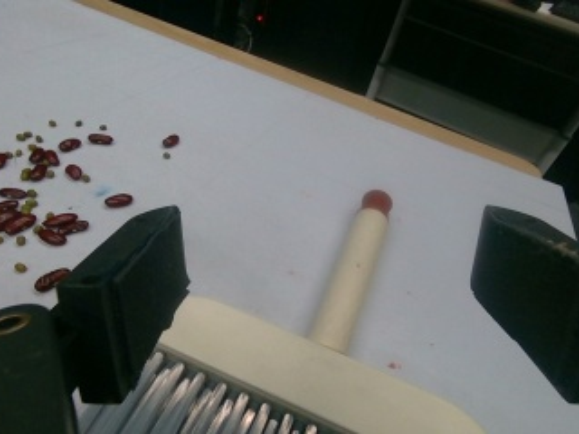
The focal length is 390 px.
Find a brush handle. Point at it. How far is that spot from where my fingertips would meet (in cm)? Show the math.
Where the fingertips would meet: at (328, 247), depth ≈ 11.2 cm
Brush handle: at (344, 293), depth ≈ 22.1 cm
Forward = object depth − fingertip depth = 22.1 − 11.2 = 10.9 cm
Right of the fingertips ≈ 1.8 cm
Down from the fingertips ≈ 3.4 cm
Total distance = √(forward² + right² + down²) = √(10.9² + 1.8² + 3.4²) = 11.6 cm
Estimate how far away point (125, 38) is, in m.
0.441
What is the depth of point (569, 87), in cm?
138.1
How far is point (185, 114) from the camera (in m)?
0.346
